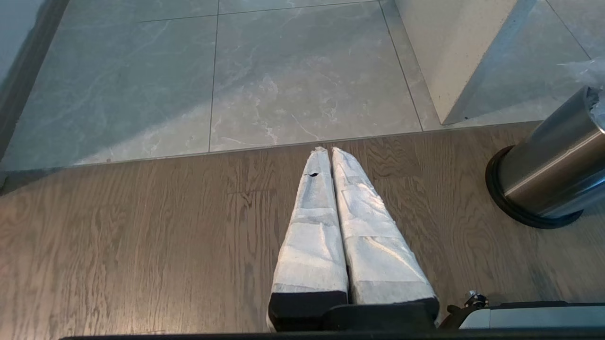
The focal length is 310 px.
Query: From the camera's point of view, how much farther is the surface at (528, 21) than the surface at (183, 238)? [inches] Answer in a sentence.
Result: The difference in camera distance, the surface at (528, 21) minus the surface at (183, 238), is 12.0 inches.
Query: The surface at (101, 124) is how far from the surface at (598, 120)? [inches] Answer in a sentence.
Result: The surface at (598, 120) and the surface at (101, 124) sit about 46.0 inches from each other.
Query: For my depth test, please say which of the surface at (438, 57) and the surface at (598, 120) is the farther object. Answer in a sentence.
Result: Of the surface at (438, 57) and the surface at (598, 120), the camera is farther from the surface at (438, 57).
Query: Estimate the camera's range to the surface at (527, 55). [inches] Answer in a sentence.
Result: Looking through the camera, the surface at (527, 55) is about 39.0 inches away.
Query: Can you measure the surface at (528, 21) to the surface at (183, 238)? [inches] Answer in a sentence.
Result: From the surface at (528, 21) to the surface at (183, 238) it is 51.5 inches.
